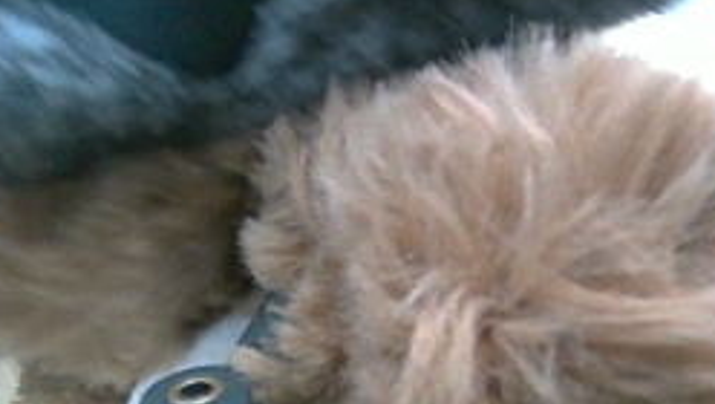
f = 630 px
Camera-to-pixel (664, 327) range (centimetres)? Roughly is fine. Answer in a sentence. Pixel (664, 327) appears at a camera distance of 6 cm.
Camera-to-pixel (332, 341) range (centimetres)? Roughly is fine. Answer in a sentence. Pixel (332, 341) appears at a camera distance of 7 cm.
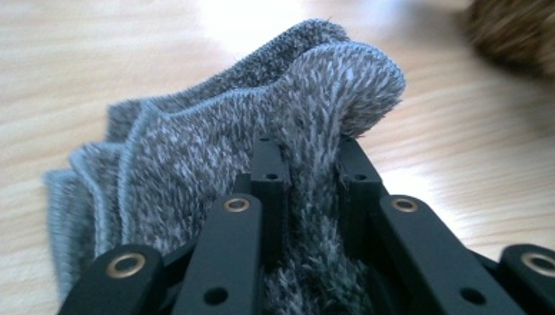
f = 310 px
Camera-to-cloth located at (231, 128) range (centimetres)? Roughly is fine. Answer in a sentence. The cloth located at (231, 128) appears at a camera distance of 13 cm.
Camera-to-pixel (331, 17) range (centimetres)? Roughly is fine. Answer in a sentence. Pixel (331, 17) appears at a camera distance of 24 cm.
